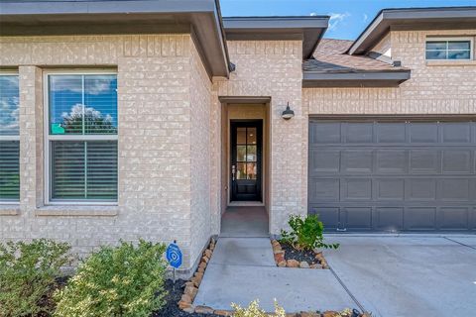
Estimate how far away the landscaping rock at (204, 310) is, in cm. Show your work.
Edges: (195, 308), (213, 311)
Physical size ≈ 19.6 cm
Size in pixels = √((213 - 195)² + (311 - 308)²) = 18 px
Focal length ≈ 260 px
Distance from the camera = focal length · physical size / size in pixels = 260 · 19.6 / 18 = 283.1 cm
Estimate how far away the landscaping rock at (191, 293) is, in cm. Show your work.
Edges: (182, 299), (198, 289)
Physical size ≈ 22.0 cm
Size in pixels = √((198 - 182)² + (299 - 289)²) = 19 px
Distance from the camera = focal length · physical size / size in pixels = 260 · 22.0 / 19 = 301.1 cm
